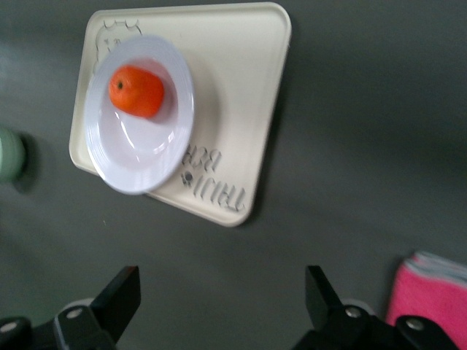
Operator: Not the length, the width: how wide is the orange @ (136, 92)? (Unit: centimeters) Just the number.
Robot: 7.4
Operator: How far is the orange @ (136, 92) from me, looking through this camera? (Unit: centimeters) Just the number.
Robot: 37.1
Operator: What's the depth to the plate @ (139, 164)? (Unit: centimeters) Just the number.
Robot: 43.0
